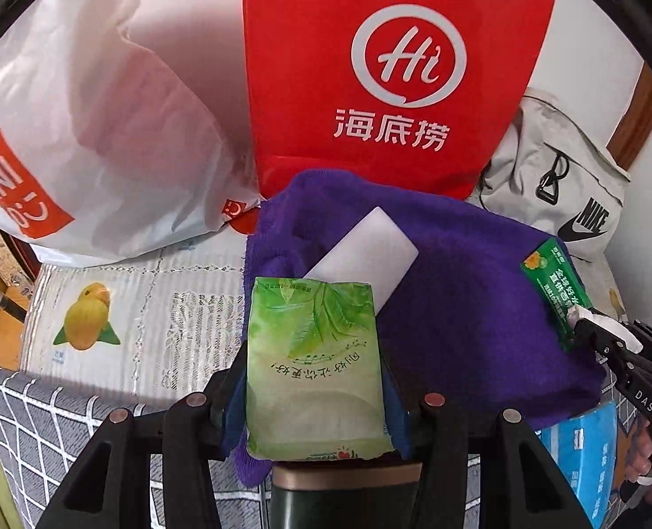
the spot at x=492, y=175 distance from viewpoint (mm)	269
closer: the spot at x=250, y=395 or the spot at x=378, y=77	spot at x=250, y=395
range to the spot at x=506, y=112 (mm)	173
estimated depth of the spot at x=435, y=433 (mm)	60
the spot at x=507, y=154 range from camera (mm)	240
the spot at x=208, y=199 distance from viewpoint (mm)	207
